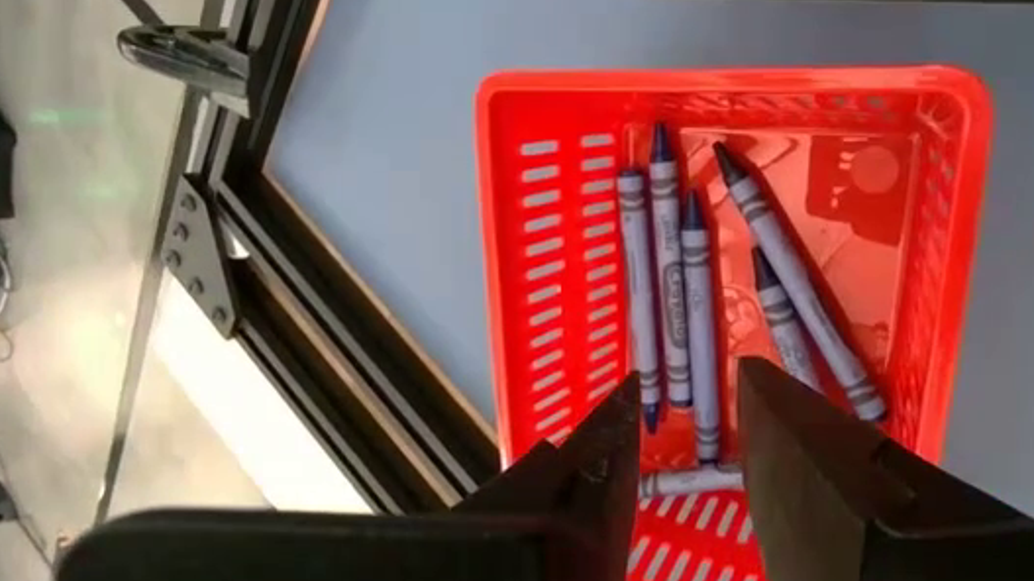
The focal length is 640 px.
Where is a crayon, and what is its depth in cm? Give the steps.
Position in the image: (750, 201)
Endpoints: (718, 144), (876, 420)
Size in pixels = sqrt((876 - 718)**2 + (420 - 144)**2) = 318 px
Physical size ~ 9.1 cm
Depth = focal length * physical size / size in pixels = 640 * 9.1 / 318 = 18.3 cm
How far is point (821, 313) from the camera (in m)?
0.181
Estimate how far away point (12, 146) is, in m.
2.285
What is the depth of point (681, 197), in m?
0.196
